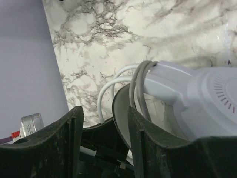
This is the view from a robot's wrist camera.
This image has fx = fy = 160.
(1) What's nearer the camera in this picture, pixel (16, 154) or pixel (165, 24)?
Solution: pixel (16, 154)
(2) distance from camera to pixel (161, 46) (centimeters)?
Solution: 26.7
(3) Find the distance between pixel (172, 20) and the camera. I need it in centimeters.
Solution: 24.4
